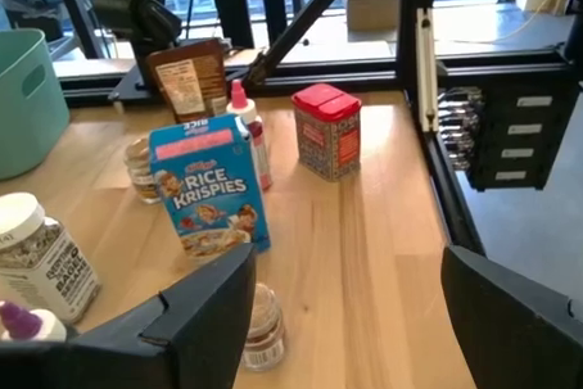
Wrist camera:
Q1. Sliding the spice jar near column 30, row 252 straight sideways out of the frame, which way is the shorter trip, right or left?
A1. left

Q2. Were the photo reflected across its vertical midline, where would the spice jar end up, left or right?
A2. right

